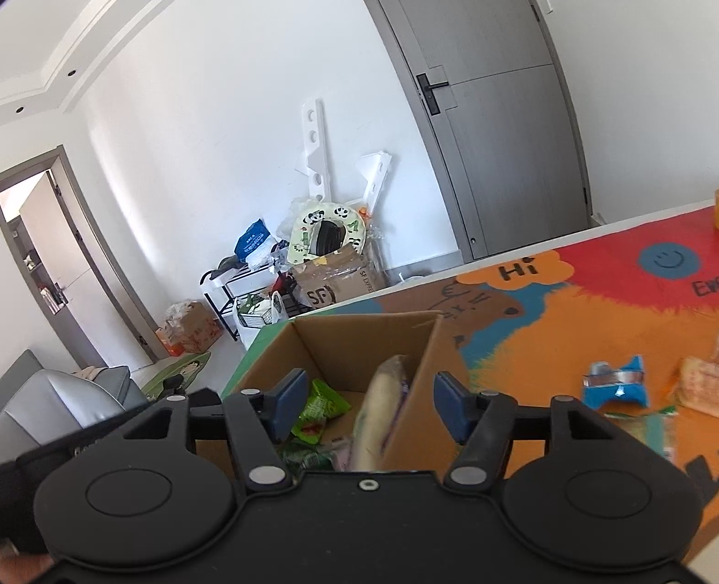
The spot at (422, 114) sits 1.59 metres from the camera.
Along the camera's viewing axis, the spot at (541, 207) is 1.72 metres out.
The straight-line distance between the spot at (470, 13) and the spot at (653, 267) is 1.69 metres.
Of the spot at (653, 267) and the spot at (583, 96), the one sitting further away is the spot at (583, 96).
